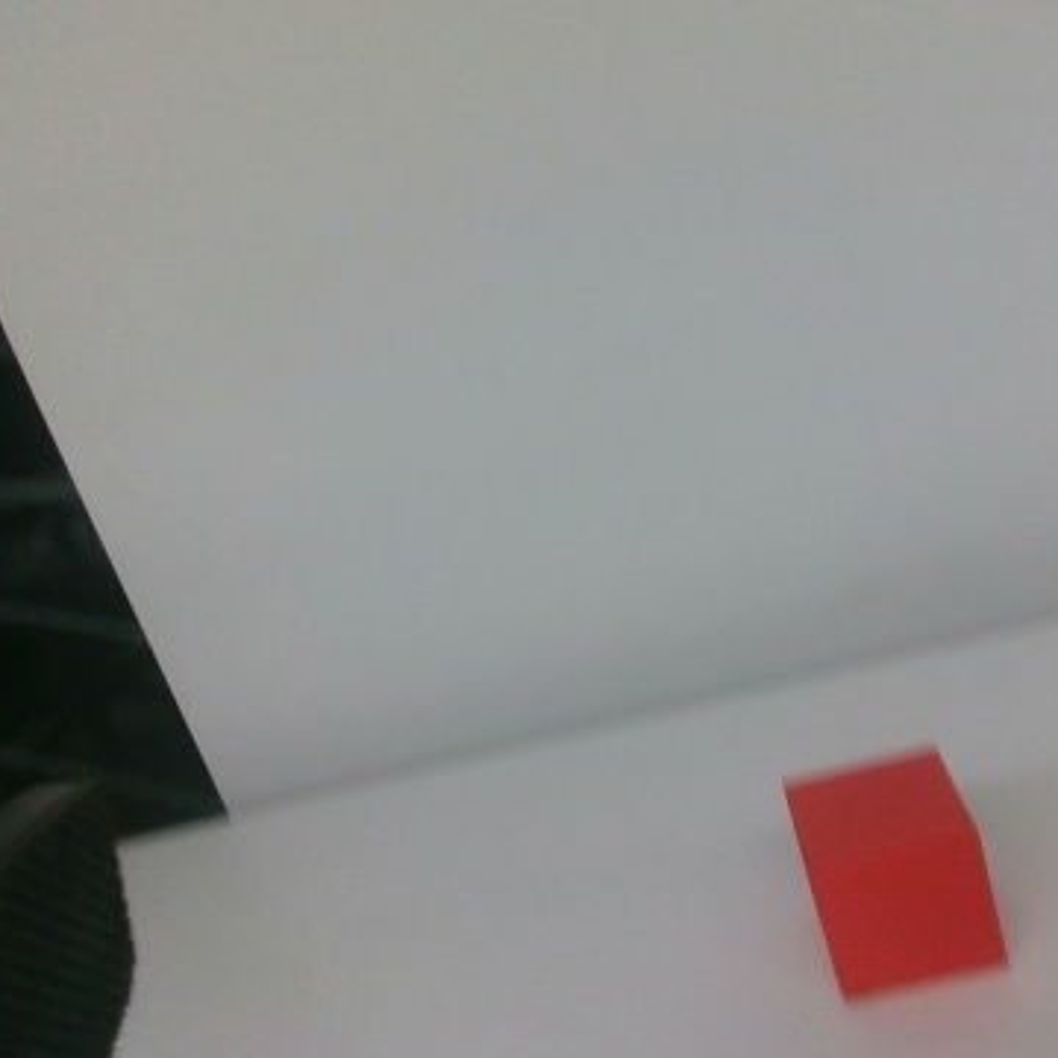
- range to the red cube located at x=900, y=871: 38 centimeters.
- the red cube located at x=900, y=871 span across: 5 centimeters.
